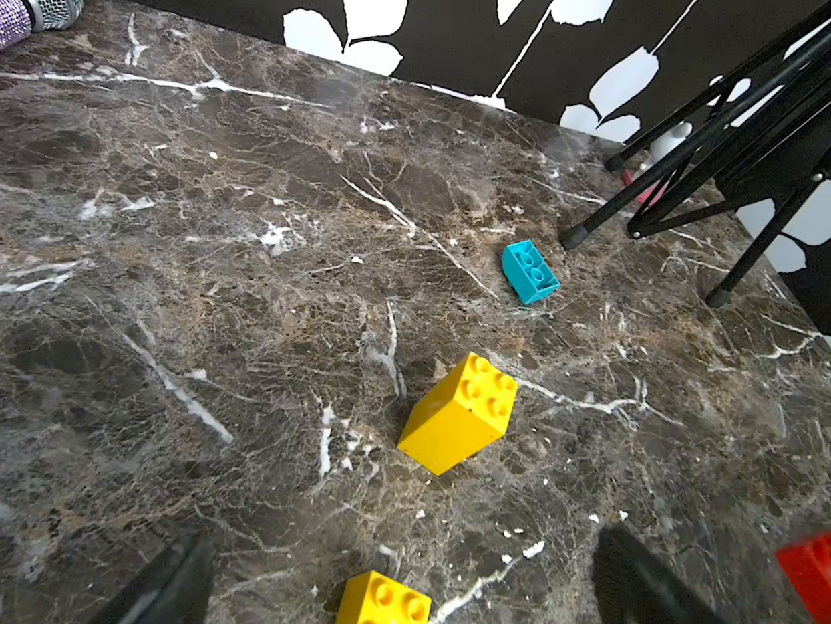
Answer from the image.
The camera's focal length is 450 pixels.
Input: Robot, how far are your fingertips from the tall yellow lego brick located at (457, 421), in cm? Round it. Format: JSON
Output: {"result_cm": 15}
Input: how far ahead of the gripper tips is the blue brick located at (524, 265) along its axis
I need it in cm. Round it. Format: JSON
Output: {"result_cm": 30}
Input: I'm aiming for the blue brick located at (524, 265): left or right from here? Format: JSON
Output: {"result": "right"}
